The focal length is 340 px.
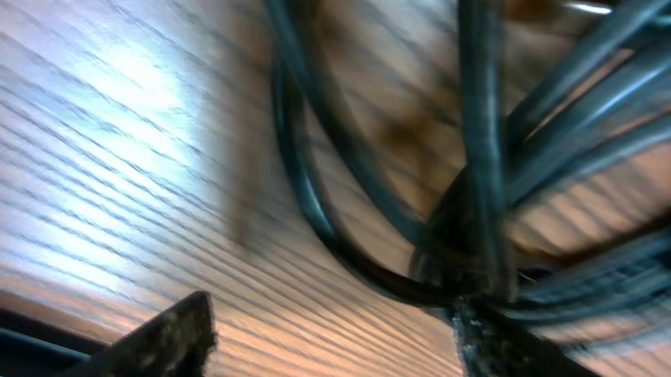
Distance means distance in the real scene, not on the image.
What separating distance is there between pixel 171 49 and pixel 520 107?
0.08 m

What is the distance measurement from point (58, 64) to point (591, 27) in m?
0.12

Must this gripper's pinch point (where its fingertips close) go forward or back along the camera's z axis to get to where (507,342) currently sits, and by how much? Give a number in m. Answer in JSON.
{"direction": "back", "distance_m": 0.025}

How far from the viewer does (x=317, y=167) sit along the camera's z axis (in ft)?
0.30

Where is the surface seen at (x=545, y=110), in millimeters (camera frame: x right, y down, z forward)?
(50, -19, 82)

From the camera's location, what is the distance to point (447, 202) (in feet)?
0.33

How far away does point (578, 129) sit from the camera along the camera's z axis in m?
0.08

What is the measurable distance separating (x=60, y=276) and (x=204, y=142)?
7.5cm

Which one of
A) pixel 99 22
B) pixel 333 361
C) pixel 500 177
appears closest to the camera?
pixel 99 22

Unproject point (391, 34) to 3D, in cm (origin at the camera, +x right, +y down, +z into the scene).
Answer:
(1.2, -3.3, 7.3)

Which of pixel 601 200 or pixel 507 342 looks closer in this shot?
pixel 507 342

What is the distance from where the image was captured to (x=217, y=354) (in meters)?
0.14

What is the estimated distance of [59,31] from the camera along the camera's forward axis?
0.227 ft

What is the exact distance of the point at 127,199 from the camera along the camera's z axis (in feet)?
0.31

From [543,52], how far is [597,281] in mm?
90

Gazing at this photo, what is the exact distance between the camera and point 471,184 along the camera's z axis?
93 mm

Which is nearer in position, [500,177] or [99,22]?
[99,22]

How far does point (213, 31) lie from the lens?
0.07m

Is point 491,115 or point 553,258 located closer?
point 491,115

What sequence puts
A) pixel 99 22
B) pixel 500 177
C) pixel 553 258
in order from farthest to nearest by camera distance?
pixel 553 258 > pixel 500 177 > pixel 99 22

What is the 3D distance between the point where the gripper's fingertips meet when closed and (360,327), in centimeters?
5.0

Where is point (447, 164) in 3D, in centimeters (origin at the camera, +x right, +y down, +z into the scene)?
(3.1, -0.7, 9.4)

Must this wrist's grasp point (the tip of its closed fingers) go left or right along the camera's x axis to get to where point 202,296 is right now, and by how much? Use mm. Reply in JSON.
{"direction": "left", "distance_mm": 36}

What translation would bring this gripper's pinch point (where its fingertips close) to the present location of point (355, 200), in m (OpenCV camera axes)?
(0.007, -0.030, 0.004)

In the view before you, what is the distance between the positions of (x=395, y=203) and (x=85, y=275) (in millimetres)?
104

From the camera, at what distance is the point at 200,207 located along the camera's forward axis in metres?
0.10

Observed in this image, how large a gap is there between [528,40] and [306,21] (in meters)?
0.05
